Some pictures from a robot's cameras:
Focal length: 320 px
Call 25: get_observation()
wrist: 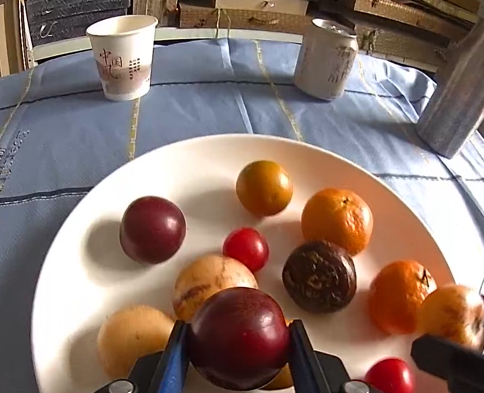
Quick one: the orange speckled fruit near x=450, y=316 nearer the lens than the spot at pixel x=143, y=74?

Yes

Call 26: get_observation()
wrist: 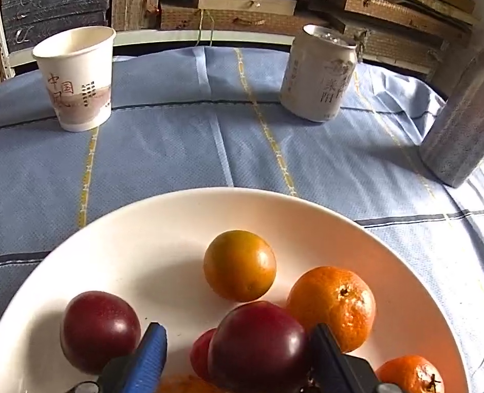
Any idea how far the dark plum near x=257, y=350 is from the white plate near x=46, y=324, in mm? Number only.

108

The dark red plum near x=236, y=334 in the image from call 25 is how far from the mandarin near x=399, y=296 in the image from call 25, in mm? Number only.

108

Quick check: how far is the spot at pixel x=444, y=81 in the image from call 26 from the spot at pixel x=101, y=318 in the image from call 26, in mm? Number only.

1760

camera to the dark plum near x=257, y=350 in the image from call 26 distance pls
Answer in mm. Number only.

94

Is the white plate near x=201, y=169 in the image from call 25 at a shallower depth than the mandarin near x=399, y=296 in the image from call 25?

No

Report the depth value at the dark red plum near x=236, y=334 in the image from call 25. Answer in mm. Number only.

95

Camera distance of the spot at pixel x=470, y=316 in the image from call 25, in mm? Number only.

100

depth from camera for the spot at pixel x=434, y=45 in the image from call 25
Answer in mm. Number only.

1166

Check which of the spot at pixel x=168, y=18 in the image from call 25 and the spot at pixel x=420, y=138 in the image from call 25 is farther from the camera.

spot at pixel x=168, y=18 in the image from call 25

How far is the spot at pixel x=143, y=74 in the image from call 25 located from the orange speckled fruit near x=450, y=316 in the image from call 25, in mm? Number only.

330

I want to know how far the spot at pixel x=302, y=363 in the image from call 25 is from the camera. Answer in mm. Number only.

87

